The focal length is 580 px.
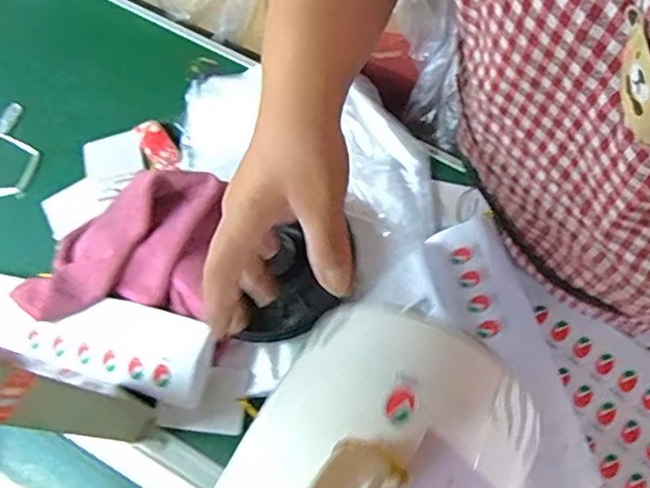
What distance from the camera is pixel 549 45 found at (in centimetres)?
24.4

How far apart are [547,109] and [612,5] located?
0.227 ft

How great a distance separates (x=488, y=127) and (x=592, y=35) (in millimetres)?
110

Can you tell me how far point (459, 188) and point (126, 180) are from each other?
0.310 meters

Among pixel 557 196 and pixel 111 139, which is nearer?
pixel 557 196

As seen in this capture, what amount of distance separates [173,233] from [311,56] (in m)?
0.229

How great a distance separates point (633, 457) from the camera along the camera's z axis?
410 mm

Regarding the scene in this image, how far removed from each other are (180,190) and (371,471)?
33.4cm

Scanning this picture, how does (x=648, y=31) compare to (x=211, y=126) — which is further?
(x=211, y=126)

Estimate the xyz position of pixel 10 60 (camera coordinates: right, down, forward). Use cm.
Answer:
(-31.8, -19.1, 66.7)

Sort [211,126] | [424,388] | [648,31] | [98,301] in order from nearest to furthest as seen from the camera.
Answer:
[648,31]
[424,388]
[98,301]
[211,126]

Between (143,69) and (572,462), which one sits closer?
(572,462)

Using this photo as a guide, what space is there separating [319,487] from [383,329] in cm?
10.9

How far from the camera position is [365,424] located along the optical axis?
28.1 cm

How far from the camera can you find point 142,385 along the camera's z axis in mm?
482

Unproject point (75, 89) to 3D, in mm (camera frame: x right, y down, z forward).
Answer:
(-246, -157, 640)

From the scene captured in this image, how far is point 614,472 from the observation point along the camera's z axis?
407 mm

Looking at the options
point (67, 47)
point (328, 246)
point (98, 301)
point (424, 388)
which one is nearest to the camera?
point (424, 388)

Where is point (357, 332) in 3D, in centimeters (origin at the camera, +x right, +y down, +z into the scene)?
(2.0, 5.0, 32.6)

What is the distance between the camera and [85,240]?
0.523 m

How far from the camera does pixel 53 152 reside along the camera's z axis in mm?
607

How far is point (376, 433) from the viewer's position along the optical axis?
276 mm

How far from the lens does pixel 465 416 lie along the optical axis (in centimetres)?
28.6
